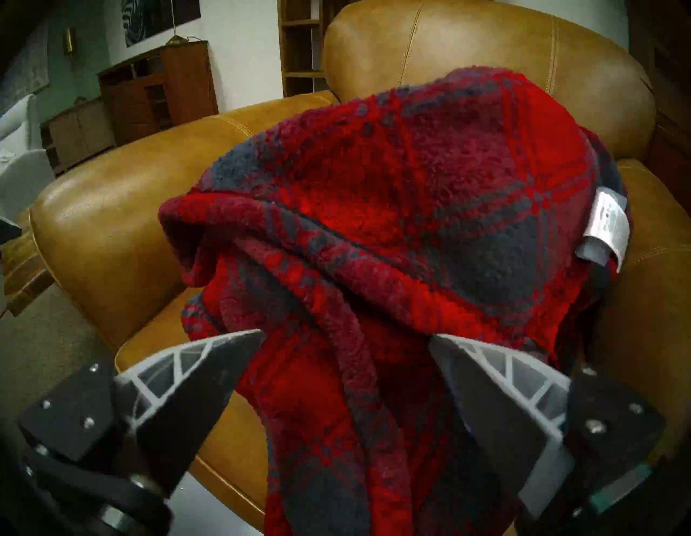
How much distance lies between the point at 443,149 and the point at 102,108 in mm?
4004

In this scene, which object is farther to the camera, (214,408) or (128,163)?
(128,163)

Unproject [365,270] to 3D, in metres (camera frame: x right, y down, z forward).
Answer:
(0.009, 0.003, 0.104)

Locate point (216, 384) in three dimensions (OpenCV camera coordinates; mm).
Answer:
(-41, 39, 80)

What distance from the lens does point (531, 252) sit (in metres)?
0.105

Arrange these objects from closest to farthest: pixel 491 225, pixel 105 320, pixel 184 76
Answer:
pixel 491 225
pixel 105 320
pixel 184 76

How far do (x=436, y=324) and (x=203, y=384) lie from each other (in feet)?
0.285

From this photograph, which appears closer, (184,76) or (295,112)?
(295,112)

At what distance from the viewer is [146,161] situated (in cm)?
32.7

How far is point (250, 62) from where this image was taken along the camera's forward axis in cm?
175.6

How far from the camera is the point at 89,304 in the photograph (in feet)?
0.867

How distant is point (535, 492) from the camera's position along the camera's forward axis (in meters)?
0.047

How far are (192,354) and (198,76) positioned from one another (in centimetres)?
259.4

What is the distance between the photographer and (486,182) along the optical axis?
101mm

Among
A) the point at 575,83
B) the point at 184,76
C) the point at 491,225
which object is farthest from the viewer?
the point at 184,76

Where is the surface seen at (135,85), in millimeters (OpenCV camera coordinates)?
(-1837, -1575, 1890)

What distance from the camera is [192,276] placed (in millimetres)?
179

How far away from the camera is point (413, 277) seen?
11.0cm

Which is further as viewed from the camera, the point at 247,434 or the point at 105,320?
the point at 105,320

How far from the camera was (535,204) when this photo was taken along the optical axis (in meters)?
0.103

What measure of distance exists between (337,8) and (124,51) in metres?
2.707

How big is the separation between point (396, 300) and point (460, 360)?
0.032 m

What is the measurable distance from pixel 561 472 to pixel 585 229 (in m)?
0.125
